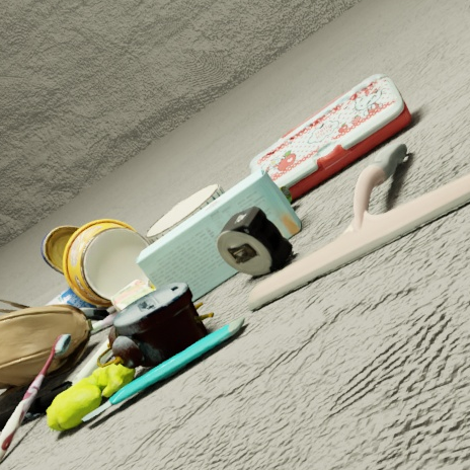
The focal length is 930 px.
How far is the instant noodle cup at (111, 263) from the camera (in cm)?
121.6
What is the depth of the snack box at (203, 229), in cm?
103.4
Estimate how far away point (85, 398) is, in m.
0.918
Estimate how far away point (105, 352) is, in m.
1.074
